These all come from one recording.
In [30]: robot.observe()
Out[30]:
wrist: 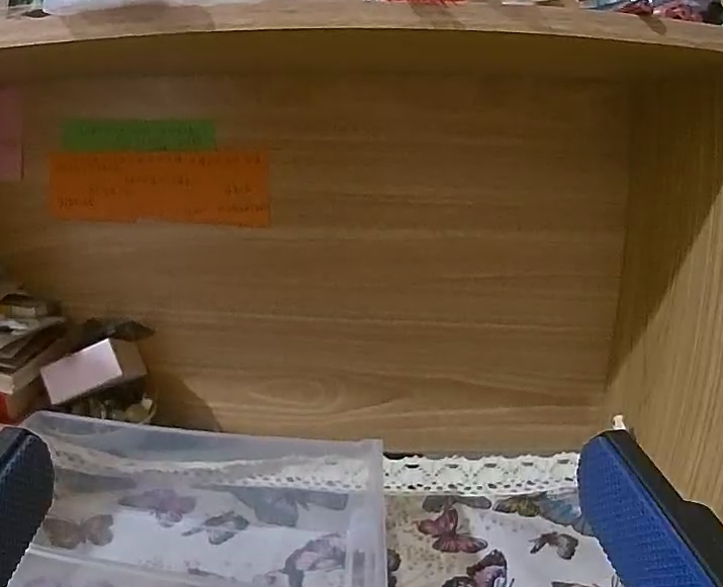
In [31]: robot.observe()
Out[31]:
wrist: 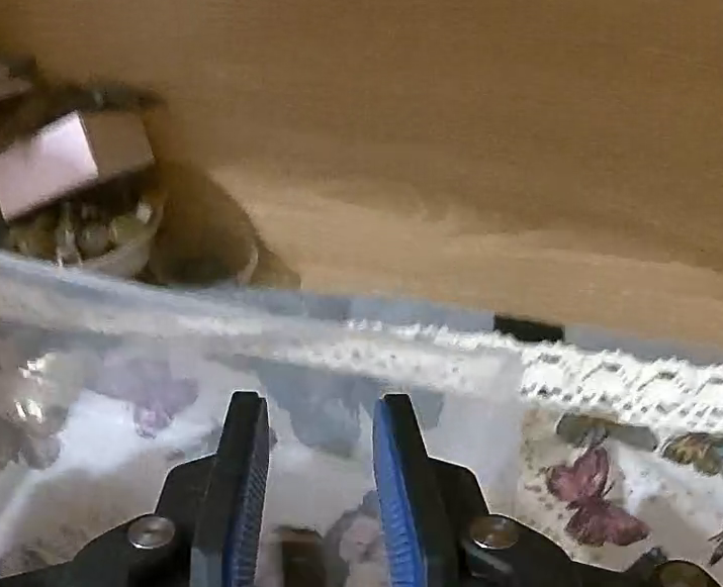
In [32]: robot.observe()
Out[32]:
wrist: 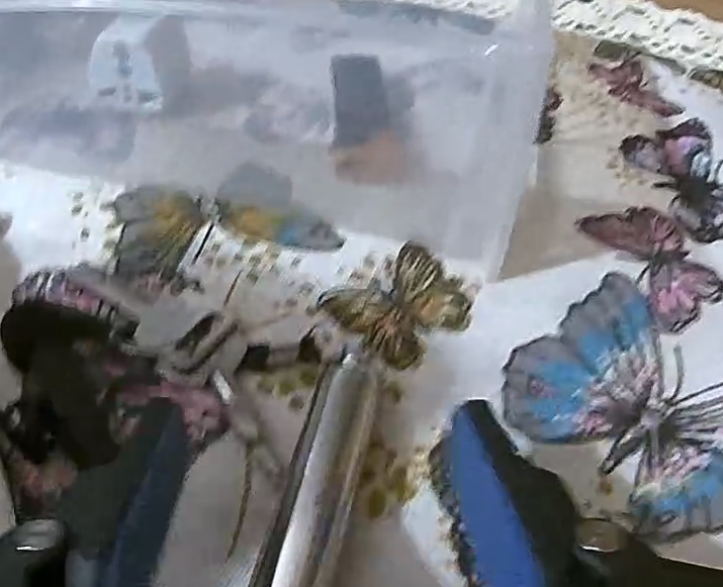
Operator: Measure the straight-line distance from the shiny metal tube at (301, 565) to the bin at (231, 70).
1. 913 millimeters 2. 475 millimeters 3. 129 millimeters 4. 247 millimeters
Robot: 3.
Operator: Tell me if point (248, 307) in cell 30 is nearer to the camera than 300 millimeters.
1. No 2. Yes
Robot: 1.
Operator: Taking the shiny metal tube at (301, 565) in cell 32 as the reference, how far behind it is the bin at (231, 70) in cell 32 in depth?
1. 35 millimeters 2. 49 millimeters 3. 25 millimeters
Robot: 2.
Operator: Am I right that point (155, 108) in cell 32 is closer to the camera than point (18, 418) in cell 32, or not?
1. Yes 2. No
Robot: 2.
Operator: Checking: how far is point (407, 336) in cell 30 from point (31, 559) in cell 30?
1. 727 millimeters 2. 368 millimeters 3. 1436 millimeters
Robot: 2.
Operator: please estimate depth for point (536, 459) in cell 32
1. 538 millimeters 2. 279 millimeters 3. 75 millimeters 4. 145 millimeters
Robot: 4.
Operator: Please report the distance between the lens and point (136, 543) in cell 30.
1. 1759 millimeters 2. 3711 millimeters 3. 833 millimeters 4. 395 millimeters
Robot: 4.
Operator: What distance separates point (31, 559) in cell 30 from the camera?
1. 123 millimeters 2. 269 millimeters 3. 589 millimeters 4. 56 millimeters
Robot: 2.
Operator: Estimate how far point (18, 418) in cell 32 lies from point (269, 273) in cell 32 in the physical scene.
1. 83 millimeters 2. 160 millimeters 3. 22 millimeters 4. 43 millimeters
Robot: 1.
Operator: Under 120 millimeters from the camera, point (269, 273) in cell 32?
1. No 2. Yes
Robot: 1.
